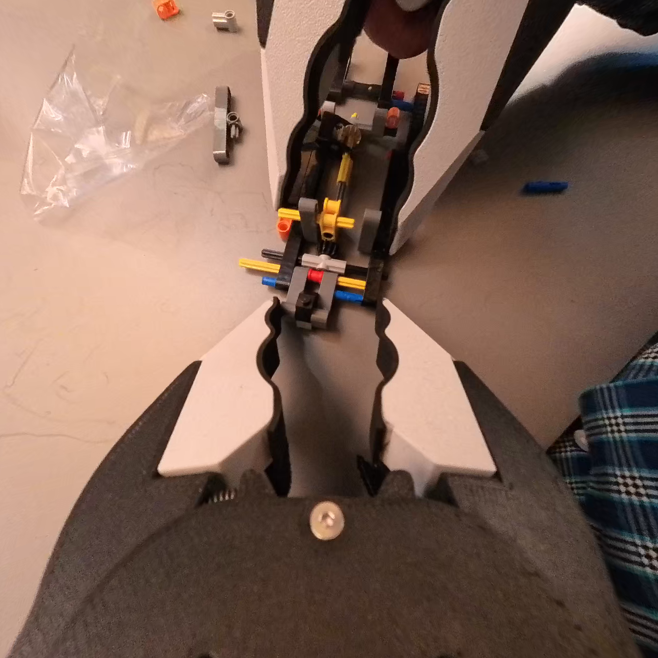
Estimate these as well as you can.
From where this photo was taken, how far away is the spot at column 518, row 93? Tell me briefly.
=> Depth: 188 millimeters.
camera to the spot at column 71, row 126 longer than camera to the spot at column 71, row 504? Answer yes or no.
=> yes
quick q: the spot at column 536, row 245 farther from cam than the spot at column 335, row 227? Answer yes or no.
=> yes
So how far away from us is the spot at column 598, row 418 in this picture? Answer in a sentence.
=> Its depth is about 109 millimeters.
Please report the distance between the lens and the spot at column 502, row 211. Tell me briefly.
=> Roughly 168 millimeters.
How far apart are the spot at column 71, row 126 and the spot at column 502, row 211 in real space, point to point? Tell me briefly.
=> Approximately 278 millimeters.
